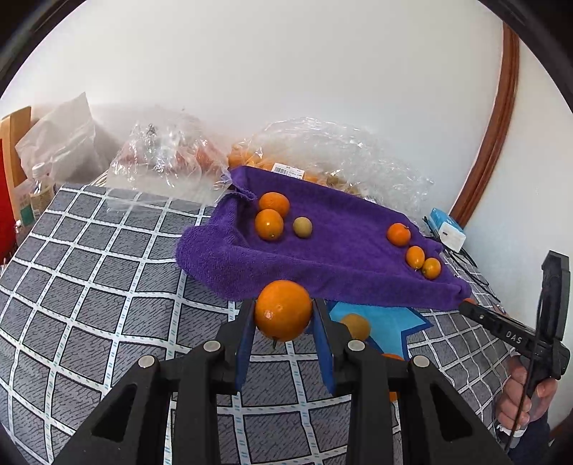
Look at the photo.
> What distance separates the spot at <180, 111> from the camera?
~37.2 cm
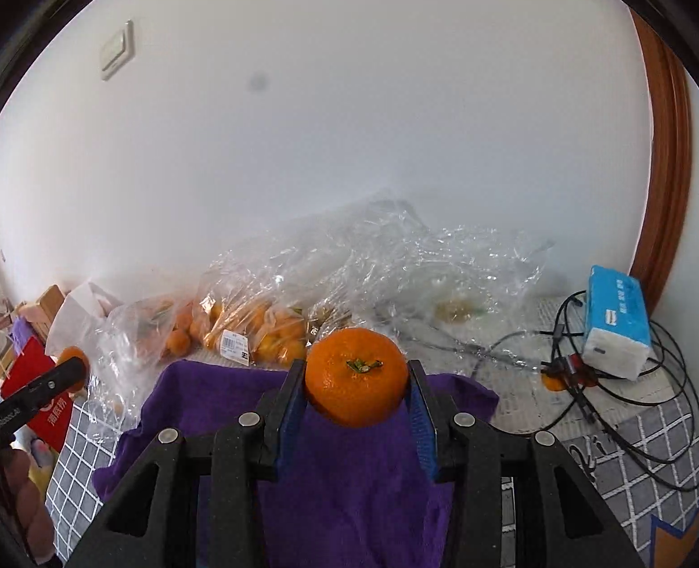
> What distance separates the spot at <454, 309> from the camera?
~29.8 cm
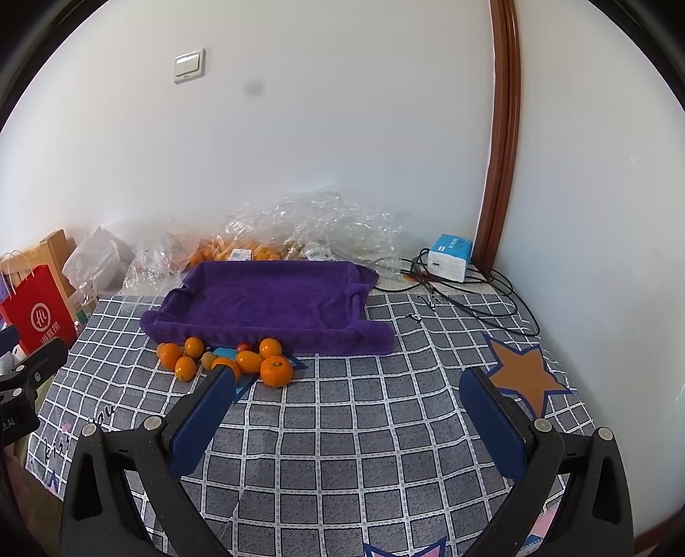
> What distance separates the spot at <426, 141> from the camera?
~55.6 cm
